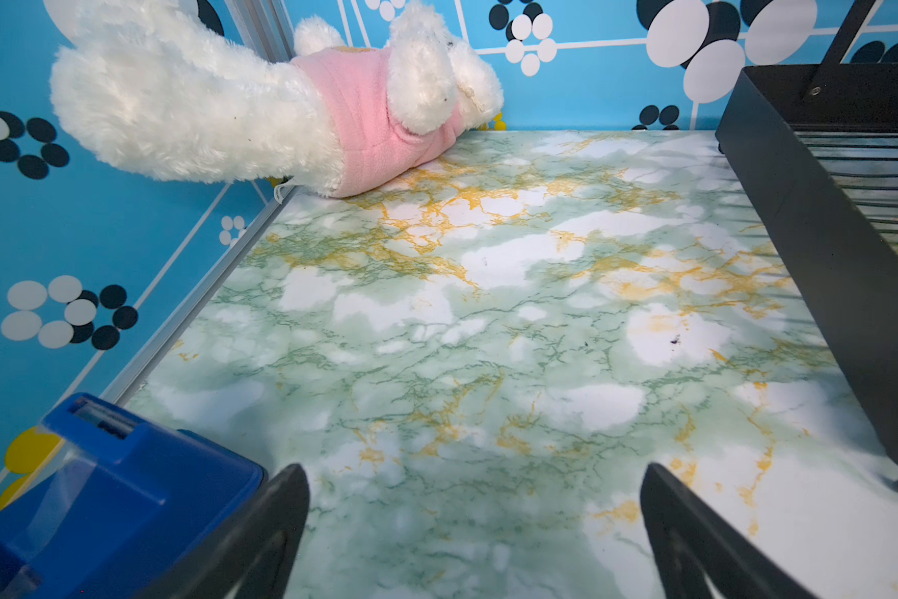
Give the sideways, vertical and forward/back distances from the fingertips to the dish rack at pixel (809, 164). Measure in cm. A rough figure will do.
Right: 19 cm, then up: 6 cm, then forward: 14 cm.
